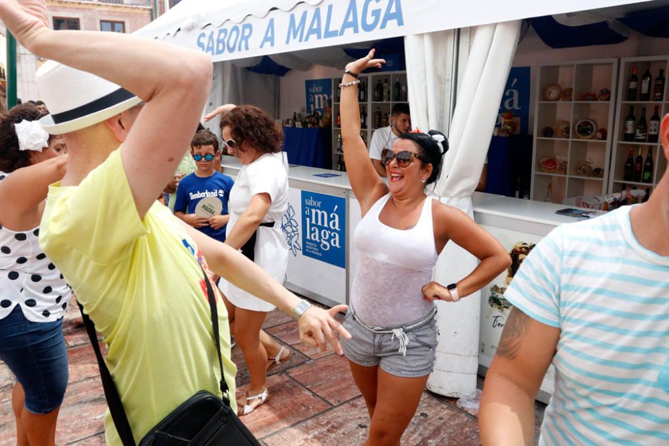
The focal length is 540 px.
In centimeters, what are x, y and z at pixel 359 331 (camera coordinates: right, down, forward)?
(12, 53, 260)

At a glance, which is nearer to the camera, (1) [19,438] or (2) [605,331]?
(2) [605,331]

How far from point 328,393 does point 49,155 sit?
2359mm

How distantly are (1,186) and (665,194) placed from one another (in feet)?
8.24

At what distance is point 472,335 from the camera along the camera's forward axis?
359 centimetres

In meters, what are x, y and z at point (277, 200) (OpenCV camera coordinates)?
(-0.38, -0.15, 3.61)

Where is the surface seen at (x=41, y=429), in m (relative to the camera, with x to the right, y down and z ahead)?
(-1.43, 1.01, 2.64)

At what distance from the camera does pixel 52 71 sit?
4.05 ft

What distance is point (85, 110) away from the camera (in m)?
1.22

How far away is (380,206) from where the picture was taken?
2.69m

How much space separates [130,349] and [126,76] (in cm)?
66

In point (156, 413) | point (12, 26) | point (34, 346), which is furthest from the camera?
point (34, 346)

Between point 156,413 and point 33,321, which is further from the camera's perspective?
point 33,321

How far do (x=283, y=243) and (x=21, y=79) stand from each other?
30.6 feet

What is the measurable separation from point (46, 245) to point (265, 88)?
991cm

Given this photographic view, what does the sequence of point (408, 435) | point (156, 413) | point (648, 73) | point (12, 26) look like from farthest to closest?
point (648, 73), point (408, 435), point (156, 413), point (12, 26)

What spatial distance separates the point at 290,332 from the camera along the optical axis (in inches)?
192

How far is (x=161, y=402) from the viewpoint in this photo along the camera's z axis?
136 cm

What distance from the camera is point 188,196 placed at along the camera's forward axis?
4.22 m

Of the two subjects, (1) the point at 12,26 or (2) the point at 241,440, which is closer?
(1) the point at 12,26

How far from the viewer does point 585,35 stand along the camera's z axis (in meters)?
5.68

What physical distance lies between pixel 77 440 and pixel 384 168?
4.08 meters

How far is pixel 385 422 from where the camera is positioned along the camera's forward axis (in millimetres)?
2457
